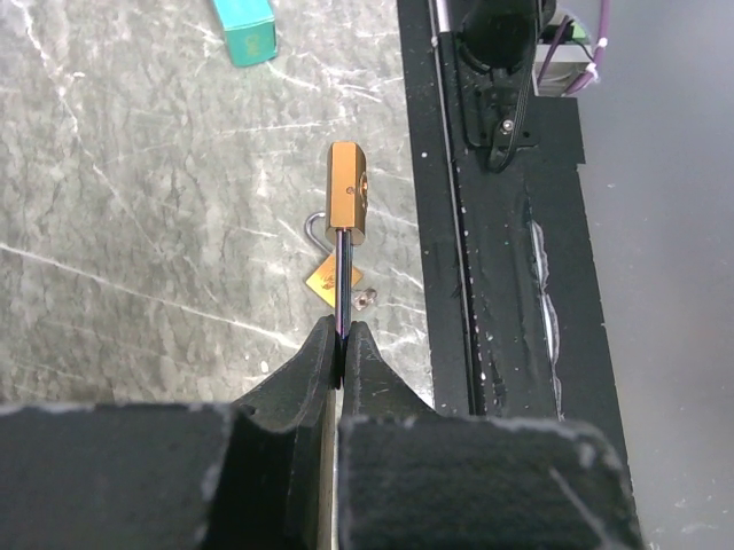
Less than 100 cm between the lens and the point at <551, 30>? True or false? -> True.
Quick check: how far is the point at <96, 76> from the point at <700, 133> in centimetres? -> 55.4
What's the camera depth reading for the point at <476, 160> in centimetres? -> 39.9
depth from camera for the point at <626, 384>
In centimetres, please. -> 38.0
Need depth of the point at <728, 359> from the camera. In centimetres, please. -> 39.5
